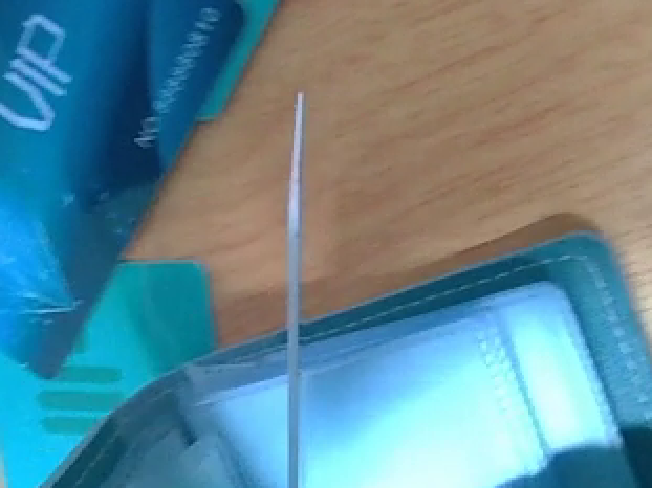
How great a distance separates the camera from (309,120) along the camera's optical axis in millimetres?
140

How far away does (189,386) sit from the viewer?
0.484 ft

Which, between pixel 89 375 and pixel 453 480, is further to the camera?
pixel 89 375

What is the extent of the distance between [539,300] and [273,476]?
0.057 metres

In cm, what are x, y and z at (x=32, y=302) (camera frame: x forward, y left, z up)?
(16.0, 5.8, -1.2)

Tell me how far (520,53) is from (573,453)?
0.064 m

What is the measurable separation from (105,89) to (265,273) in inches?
1.70

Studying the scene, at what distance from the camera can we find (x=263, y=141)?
0.143 m

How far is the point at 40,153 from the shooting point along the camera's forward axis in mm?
151

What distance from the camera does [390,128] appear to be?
137 mm

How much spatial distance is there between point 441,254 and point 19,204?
8.0 centimetres

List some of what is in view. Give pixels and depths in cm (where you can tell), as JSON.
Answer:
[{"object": "blue VIP card", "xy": [55, 135], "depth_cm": 14.9}, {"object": "thin card", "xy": [296, 300]}]

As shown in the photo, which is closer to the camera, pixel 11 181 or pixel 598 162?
pixel 598 162

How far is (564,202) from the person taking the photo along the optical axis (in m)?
0.134

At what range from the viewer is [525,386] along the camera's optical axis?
0.132 meters

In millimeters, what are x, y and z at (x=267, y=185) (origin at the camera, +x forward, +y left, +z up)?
(144, 10, 10)

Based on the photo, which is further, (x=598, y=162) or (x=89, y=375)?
(x=89, y=375)

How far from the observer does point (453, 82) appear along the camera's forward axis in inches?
5.25
